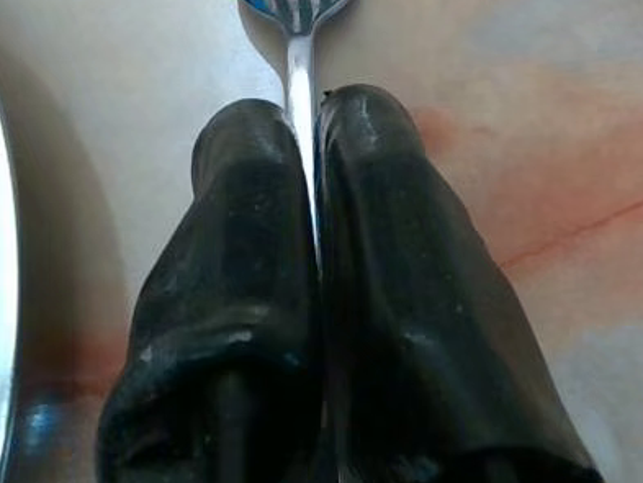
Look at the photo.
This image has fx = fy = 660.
Query: Let me know the depth of the point at 606,58. [centimetres] A rough figure will do. Tell me briefly.
Result: 12 cm from the camera.
Query: what is distance of the point at 179,154 to the camera
[centimetres] A rough figure will do. Tell me briefly.
Result: The point at 179,154 sits about 11 cm away.
Query: Roughly how far is the point at 498,212 from the point at 143,113 in the actual scene, in centimetres? A rough figure will do. Tell me briefly.
Result: Close to 6 cm.
Query: Give me the depth of the point at 498,212. [centimetres] A rough figure will do. Tell me briefly.
Result: It's about 11 cm away.
Query: How long would a straight line from the point at 179,154 to the point at 211,4 be, in centimetres? A rough figure will do. Tell me briefly.
Result: That's roughly 3 cm.
Query: So how far away from us is the point at 357,4 in this picture, in centimetres? A rough figure will do. Tell me briefly.
Result: 12 cm, roughly.
Query: Estimate depth: the point at 211,4. [centimetres] A rough figure will do. Tell me briefly.
Result: It's roughly 12 cm from the lens.
Query: What depth would a depth sensor at the camera report for the point at 143,113, in centimetres? A rough figure will do. Tell me briefly.
Result: Roughly 11 cm from the viewpoint.
